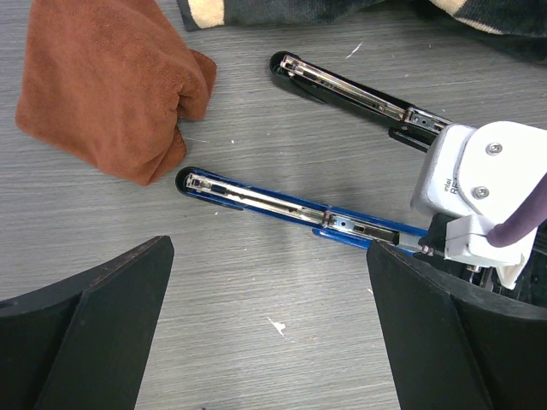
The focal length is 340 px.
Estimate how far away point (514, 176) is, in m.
0.14
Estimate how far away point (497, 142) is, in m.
0.14
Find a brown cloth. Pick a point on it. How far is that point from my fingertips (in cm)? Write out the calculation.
Where the fingertips would meet: pixel (268, 244), depth: about 14.9 cm
Brown cloth: pixel (111, 74), depth: about 25.0 cm
Ahead = object depth - fingertip depth = 25.0 - 14.9 = 10.1 cm
Right of the fingertips: about -12.0 cm
Down from the fingertips: about -11.6 cm
Total distance = sqrt(ahead^2 + right^2 + down^2) = sqrt(10.1^2 + (-12.0)^2 + (-11.6)^2) = 19.5 cm
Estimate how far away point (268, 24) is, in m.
0.34
